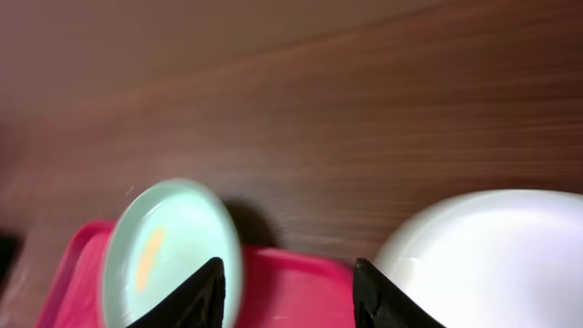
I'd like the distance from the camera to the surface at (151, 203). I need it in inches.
It's 12.7 in away.
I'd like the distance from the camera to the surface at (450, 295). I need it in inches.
It's 7.9 in away.
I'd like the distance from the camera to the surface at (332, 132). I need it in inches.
It's 11.6 in away.
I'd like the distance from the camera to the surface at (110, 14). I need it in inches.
It's 13.9 in away.
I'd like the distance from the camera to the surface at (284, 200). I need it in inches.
It's 11.5 in away.
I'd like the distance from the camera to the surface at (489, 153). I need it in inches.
It's 8.9 in away.
